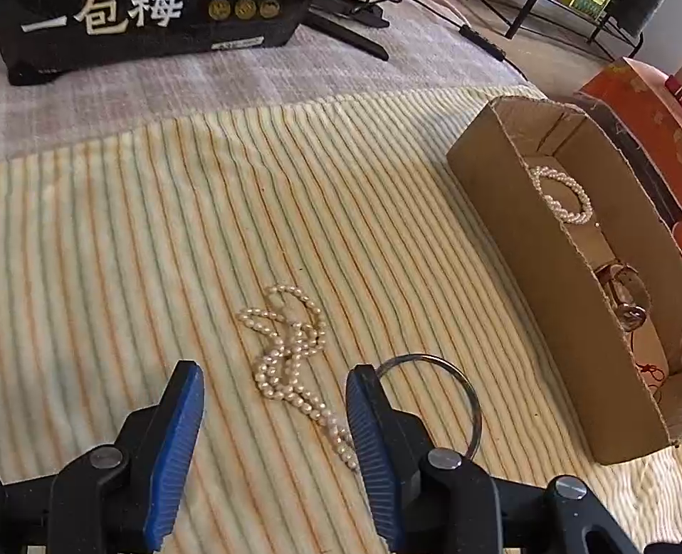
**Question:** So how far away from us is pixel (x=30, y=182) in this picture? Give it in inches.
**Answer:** Pixel (x=30, y=182) appears at a camera distance of 7.4in.

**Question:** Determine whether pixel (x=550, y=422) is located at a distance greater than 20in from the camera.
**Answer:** No

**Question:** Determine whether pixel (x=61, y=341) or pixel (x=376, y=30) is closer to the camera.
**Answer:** In the comparison between pixel (x=61, y=341) and pixel (x=376, y=30), the closer to the camera is pixel (x=61, y=341).

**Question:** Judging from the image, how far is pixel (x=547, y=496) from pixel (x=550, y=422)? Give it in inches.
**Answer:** The segment joining pixel (x=547, y=496) and pixel (x=550, y=422) has a length of 7.9in.

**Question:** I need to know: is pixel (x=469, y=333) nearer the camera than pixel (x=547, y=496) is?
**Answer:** No

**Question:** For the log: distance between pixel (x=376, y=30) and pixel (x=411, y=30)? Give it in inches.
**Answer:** The real-world distance between pixel (x=376, y=30) and pixel (x=411, y=30) is approximately 2.3in.

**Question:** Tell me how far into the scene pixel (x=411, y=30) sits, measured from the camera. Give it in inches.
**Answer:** Pixel (x=411, y=30) has a depth from the camera of 17.2in.

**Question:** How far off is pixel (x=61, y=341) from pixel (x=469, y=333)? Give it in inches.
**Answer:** A straight line from pixel (x=469, y=333) to pixel (x=61, y=341) would be 8.4in long.

